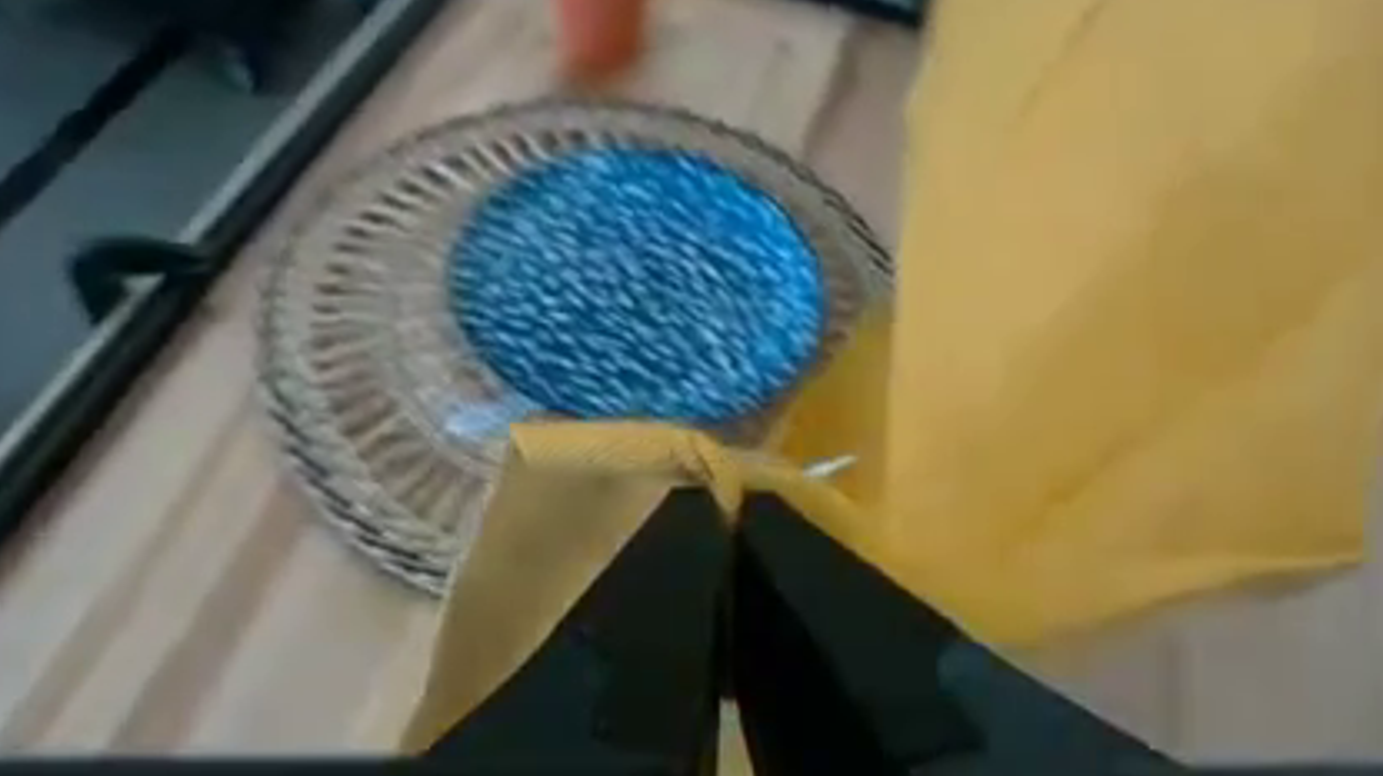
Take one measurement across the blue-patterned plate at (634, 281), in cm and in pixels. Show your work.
True size ≈ 21.3 cm
Opposite edges: (451, 273), (820, 295)
Size in the image = √((820 − 451)² + (295 − 273)²) = 370 px
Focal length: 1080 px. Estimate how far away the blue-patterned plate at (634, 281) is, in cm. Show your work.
Distance from the camera = focal length × true size / size in the image = 1080 × 21.3 / 370 = 62.2 cm
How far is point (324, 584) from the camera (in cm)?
51.5
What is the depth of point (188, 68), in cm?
206.8
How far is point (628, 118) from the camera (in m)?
0.716
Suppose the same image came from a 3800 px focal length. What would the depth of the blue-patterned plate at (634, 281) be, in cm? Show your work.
Distance from the camera = focal length × true size / size in the image = 3800 × 21.3 / 370 = 218.8 cm
